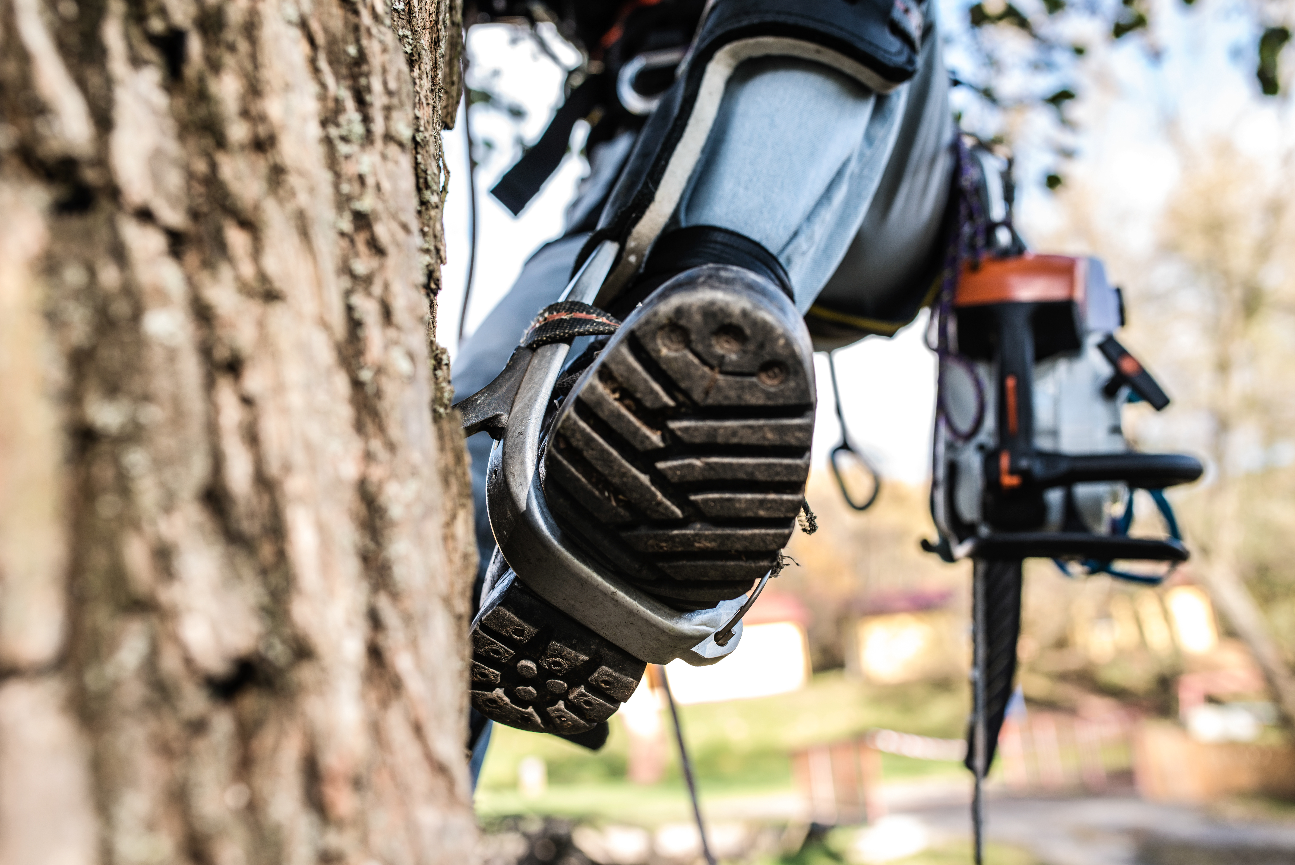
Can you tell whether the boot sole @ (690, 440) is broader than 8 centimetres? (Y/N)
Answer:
Y
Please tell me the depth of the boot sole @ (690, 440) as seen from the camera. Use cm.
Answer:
50.0
